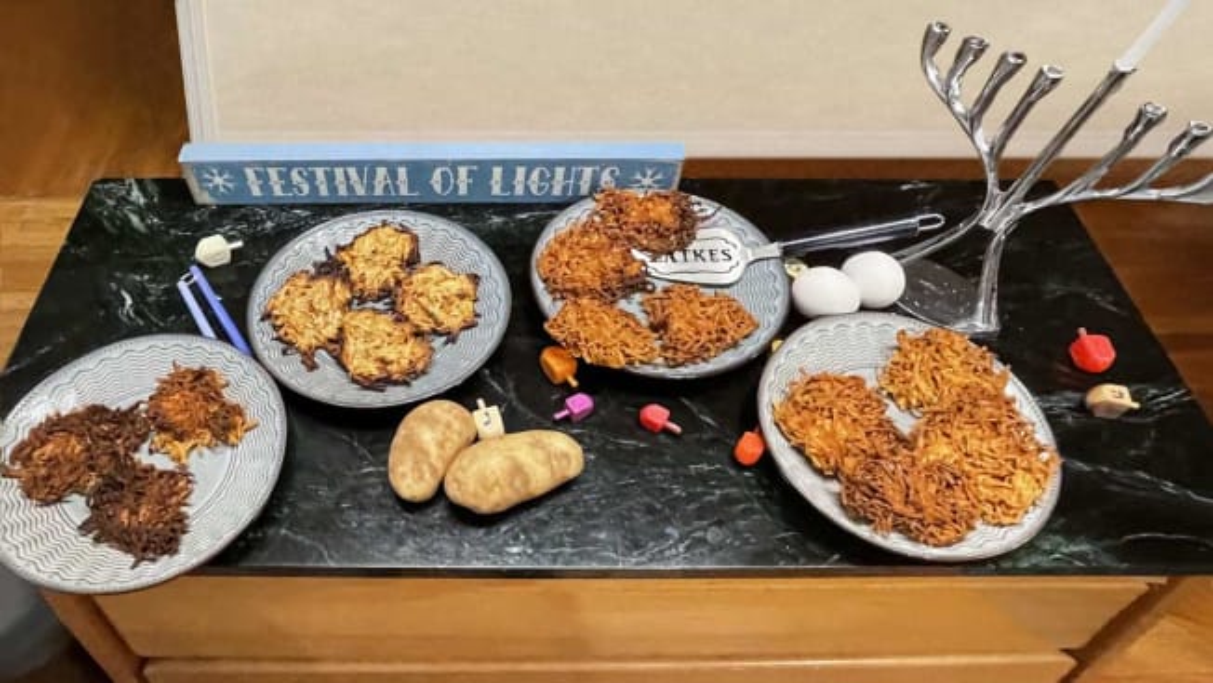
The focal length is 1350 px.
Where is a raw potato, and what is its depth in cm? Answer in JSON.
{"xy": [512, 469], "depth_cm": 102.5}
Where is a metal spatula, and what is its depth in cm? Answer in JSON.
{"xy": [737, 255], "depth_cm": 118.6}
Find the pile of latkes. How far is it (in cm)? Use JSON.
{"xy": [938, 449], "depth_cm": 106.8}
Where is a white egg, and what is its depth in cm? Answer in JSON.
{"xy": [825, 293], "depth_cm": 115.8}
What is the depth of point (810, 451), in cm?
105.6
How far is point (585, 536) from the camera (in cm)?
104.5
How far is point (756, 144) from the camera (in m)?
1.562
